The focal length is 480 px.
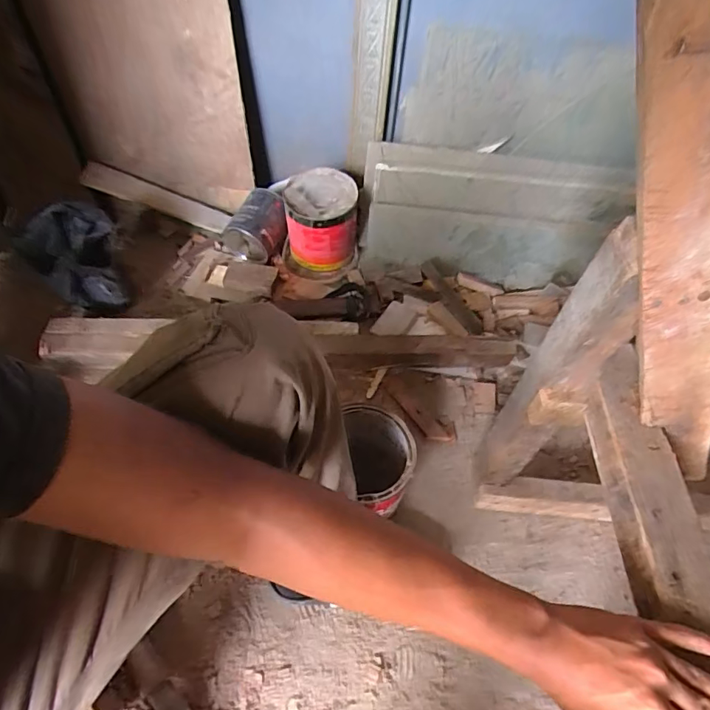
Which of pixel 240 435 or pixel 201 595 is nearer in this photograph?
pixel 240 435

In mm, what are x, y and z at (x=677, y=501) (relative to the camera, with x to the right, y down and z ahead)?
(295, 134, 438)

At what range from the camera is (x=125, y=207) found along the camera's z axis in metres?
1.045

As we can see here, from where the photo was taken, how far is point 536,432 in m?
0.611

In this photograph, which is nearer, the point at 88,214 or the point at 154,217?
the point at 88,214

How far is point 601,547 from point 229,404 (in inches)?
27.84

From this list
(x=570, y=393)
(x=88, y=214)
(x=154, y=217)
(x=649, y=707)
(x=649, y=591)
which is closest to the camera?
(x=649, y=707)

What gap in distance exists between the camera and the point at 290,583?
0.317 m

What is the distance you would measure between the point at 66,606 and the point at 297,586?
0.162m

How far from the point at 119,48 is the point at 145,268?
410 mm

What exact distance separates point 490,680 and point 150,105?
117.7 cm

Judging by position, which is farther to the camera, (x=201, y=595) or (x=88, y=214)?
(x=88, y=214)

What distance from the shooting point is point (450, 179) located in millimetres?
985

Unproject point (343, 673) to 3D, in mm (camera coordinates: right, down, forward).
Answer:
(-16, 435, 654)

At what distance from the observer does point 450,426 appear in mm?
857

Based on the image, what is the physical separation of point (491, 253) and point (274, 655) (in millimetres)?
828

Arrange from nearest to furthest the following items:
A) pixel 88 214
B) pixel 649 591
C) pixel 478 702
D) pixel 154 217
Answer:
1. pixel 649 591
2. pixel 478 702
3. pixel 88 214
4. pixel 154 217

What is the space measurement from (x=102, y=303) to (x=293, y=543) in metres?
0.773

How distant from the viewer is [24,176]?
3.238 feet

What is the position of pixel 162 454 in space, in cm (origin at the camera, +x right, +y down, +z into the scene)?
(-10.6, 5.5, 26.3)

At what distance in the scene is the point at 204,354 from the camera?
32.0 cm

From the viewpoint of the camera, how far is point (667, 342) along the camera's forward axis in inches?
15.22

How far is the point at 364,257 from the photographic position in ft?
3.527
